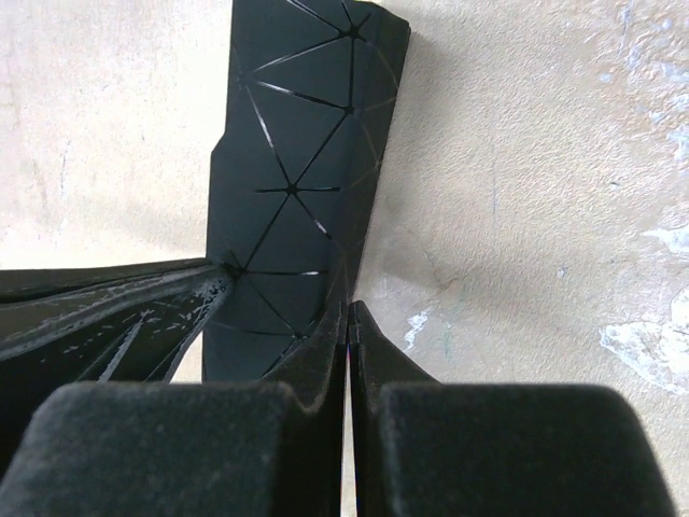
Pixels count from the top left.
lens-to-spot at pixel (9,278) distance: 0.110 m
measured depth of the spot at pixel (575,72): 0.125 m
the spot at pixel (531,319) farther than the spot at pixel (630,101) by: 0.031 m
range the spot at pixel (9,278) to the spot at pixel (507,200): 0.149 m
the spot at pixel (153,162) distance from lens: 0.199 m
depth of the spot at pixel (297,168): 0.132 m
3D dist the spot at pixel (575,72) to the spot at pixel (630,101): 0.018 m
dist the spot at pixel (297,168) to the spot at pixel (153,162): 0.105 m
